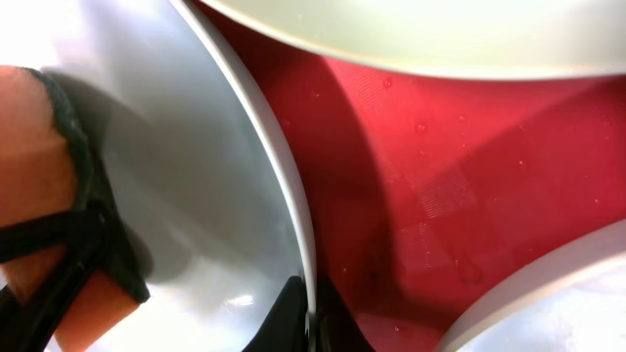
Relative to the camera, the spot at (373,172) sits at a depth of 7.9 centimetres.
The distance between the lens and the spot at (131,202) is 11.2 centimetres.
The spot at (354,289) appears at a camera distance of 9.4 centimetres.
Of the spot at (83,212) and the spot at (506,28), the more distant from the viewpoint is the spot at (83,212).
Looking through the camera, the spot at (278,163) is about 7.9 centimetres away.
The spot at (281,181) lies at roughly 8.0 centimetres from the camera.
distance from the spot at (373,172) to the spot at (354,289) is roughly 3.8 centimetres
